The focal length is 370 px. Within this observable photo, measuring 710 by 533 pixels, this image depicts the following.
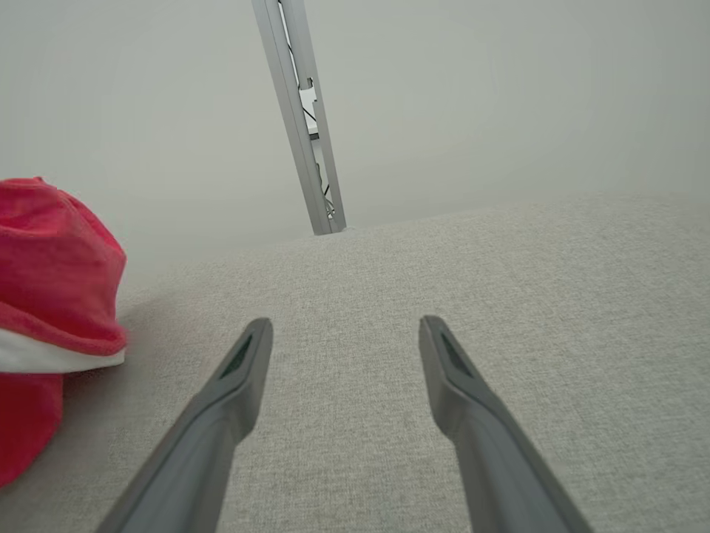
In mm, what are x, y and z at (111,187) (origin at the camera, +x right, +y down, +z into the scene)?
(-450, -145, 660)

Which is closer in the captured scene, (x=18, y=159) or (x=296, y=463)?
(x=296, y=463)

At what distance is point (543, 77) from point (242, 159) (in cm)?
50.8

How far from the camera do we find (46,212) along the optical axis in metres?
0.186

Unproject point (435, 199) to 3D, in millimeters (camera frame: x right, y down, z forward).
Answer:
(150, -124, 702)

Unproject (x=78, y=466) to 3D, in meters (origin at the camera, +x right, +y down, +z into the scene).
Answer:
(-0.149, 0.107, 0.178)

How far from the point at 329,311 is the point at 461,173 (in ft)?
1.654

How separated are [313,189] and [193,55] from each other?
0.901ft

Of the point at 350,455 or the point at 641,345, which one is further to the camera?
the point at 641,345

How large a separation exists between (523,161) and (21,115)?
33.98 inches

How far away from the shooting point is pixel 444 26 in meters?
0.566

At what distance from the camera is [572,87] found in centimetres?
60.9

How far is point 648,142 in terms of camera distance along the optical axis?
65.0 cm

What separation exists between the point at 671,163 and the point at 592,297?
628 millimetres

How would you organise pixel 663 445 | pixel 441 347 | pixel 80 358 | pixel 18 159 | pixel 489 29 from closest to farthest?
pixel 441 347 → pixel 663 445 → pixel 80 358 → pixel 489 29 → pixel 18 159

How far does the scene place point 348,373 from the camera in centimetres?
20.8

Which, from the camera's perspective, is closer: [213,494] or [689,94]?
[213,494]

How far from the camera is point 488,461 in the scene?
0.063 metres

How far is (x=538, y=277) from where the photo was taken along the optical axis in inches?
10.43

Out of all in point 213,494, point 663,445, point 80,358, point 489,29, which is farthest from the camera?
point 489,29

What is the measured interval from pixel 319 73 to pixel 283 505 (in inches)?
23.84

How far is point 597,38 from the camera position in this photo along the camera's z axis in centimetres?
57.4

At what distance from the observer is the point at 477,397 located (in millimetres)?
75
